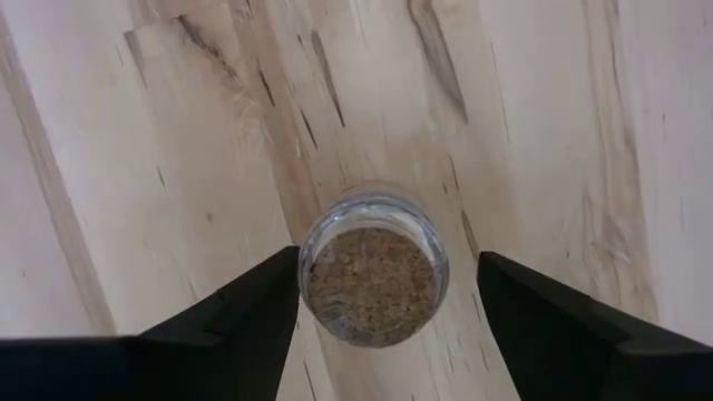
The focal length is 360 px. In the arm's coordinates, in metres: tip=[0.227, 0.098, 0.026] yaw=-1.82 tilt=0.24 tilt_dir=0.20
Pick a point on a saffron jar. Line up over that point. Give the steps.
Saffron jar: at (373, 265)
Going straight down, the gripper lands at: (392, 265)
Error right in the image ≈ -0.005 m
Error up in the image ≈ 0.007 m
Image right, in the arm's axes = (cos(yaw), sin(yaw)) = (cos(-1.82), sin(-1.82)) = (-0.247, -0.969)
Image up, in the arm's axes = (-sin(yaw), cos(yaw)) = (0.969, -0.247)
Move = error right × image right + error up × image up = -0.005 × (-0.247, -0.969) + 0.007 × (0.969, -0.247) = (0.008, 0.003) m
Goal = tip + move = (0.227, 0.098) + (0.008, 0.003) = (0.235, 0.101) m
Distance to move = √(0.008² + 0.003²) = 0.009 m
Lined up already (within 0.02 m)? 0.009 < 0.02, so yes
